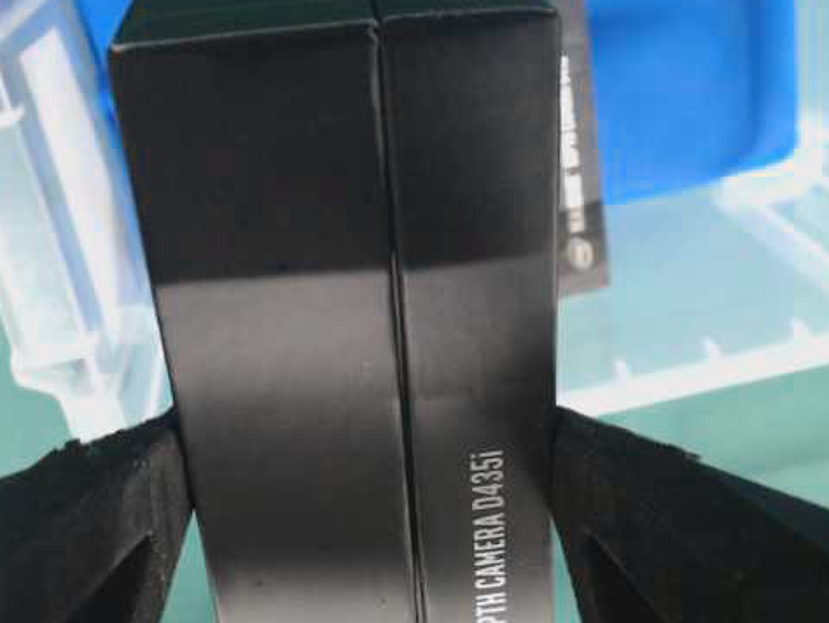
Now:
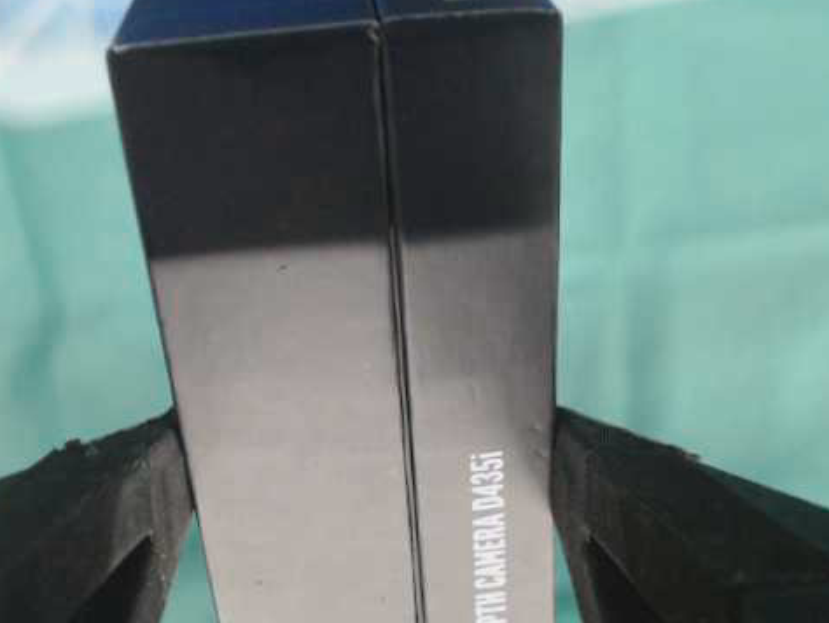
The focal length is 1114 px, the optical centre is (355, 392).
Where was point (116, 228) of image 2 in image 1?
hidden
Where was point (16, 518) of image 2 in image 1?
on the gripper
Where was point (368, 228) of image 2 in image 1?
moved
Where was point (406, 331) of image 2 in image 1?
moved
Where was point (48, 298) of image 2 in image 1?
hidden
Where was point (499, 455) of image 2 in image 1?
moved
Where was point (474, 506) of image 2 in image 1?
moved
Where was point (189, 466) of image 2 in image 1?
moved
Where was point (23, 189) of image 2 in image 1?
hidden
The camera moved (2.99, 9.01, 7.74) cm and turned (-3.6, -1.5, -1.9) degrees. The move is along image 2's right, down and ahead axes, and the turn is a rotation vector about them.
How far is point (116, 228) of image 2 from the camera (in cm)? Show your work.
In image 1: hidden, so can't triangulate
Depth ~ 46.1 cm
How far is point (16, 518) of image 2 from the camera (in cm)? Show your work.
In image 1: it moves with the camera, so can't triangulate
Depth ~ 11.3 cm
